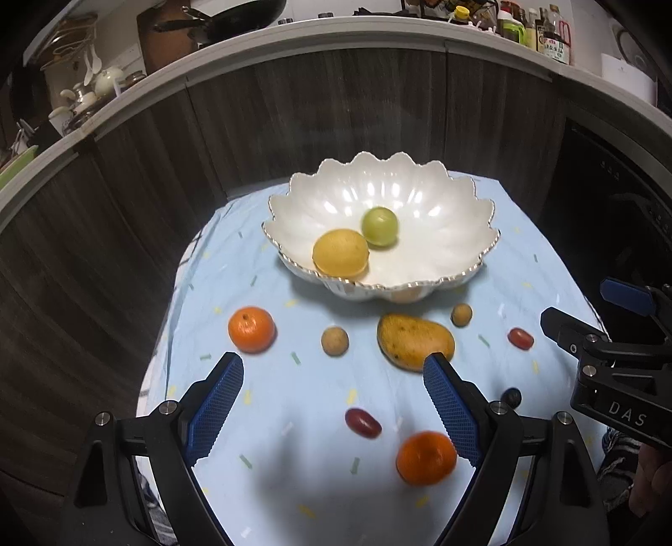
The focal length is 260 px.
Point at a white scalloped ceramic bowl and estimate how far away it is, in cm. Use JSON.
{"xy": [445, 198], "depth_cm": 33.6}
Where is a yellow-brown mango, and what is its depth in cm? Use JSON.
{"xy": [415, 342], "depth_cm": 20.5}
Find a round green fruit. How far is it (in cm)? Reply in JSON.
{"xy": [379, 226], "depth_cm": 30.3}
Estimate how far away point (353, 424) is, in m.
0.18
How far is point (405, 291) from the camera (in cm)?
20.6
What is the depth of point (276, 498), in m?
0.15
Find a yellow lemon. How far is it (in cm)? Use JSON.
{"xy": [340, 253], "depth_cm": 25.9}
